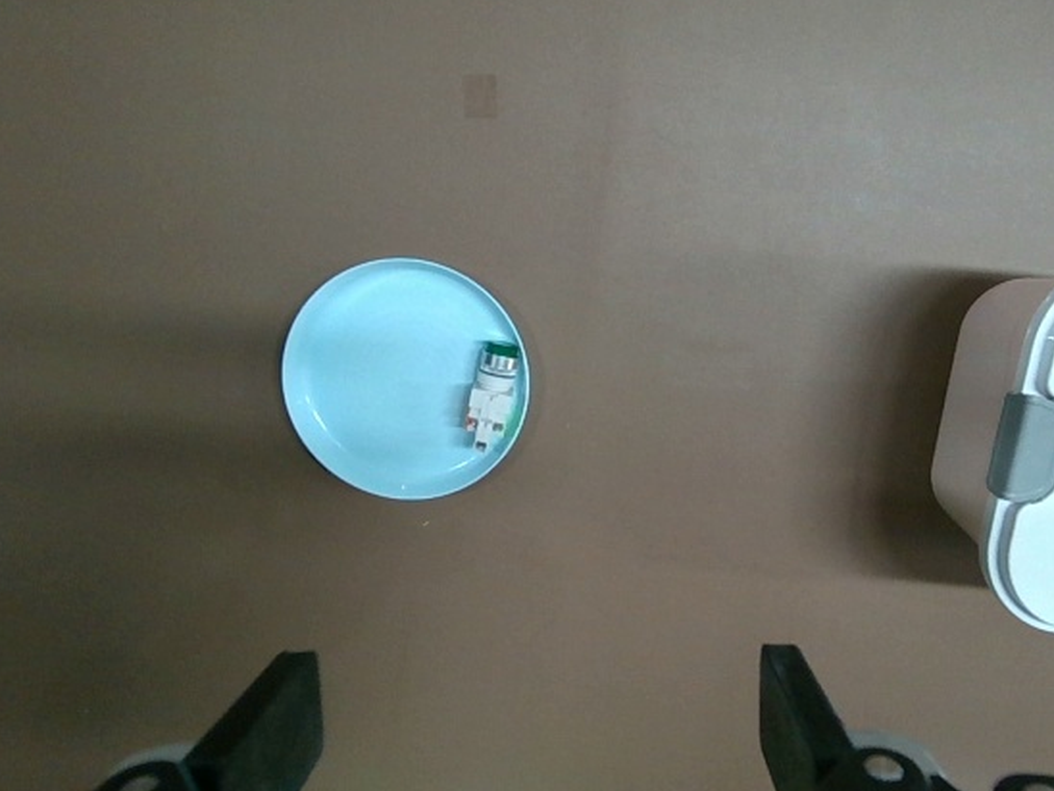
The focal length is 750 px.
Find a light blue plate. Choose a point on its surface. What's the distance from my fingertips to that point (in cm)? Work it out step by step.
Where the fingertips would meet: at (544, 665), depth ≈ 16.4 cm
Light blue plate: at (385, 341), depth ≈ 56.7 cm
Forward = object depth - fingertip depth = 56.7 - 16.4 = 40.3 cm
Right of the fingertips ≈ -14.6 cm
Down from the fingertips ≈ -9.4 cm
Straight-line distance = √(forward² + right² + down²) = √(40.3² + (-14.6)² + (-9.4)²) = 43.9 cm
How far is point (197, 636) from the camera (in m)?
0.616
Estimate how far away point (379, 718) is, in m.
0.635
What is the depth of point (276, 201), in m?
0.547
